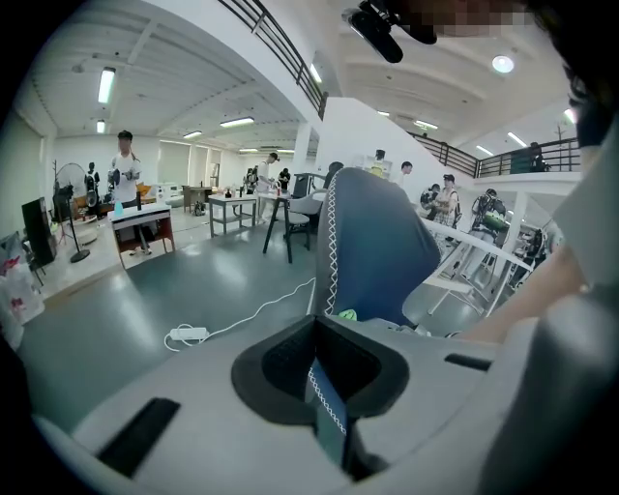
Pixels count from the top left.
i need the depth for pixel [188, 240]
202.6 cm

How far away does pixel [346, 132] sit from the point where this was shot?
330.2 cm

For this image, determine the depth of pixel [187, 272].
103.4 cm

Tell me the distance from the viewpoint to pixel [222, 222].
186.1 cm

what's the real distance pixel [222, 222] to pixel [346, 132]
375.3 cm

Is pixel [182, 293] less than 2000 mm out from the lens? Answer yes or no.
Yes

